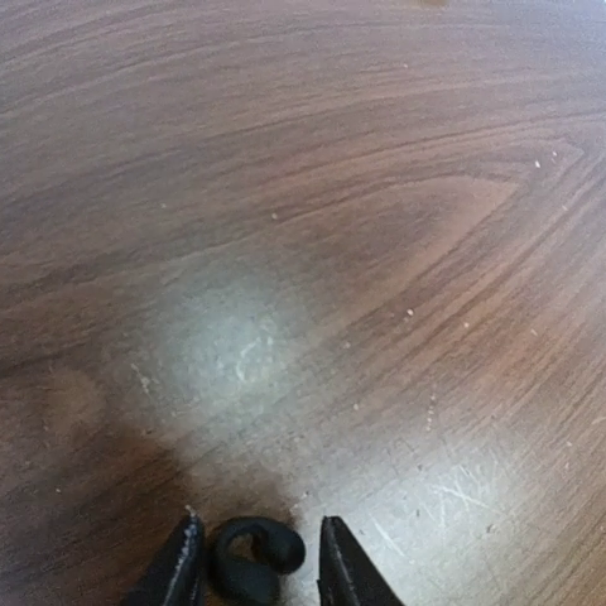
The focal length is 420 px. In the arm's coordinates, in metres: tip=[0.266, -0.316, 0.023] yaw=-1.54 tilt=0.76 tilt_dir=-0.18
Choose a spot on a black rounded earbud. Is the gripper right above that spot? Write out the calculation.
Black rounded earbud: at (245, 581)
Spot straight below the gripper: (254, 527)
Error right in the image ≈ -0.002 m
Error up in the image ≈ -0.015 m
Image right, in the arm's axes = (cos(yaw), sin(yaw)) = (cos(-1.54), sin(-1.54)) = (0.031, -1.000)
Image up, in the arm's axes = (-sin(yaw), cos(yaw)) = (1.000, 0.031)
Move = error right · image right + error up · image up = -0.002 · (0.031, -1.000) + (-0.015) · (1.000, 0.031) = (-0.015, 0.002) m
Goal = tip + move = (0.266, -0.316) + (-0.015, 0.002) = (0.251, -0.314) m
Distance to move = √((-0.015)² + 0.002²) = 0.015 m
Lined up (within 0.02 m)? 0.015 < 0.02, so yes
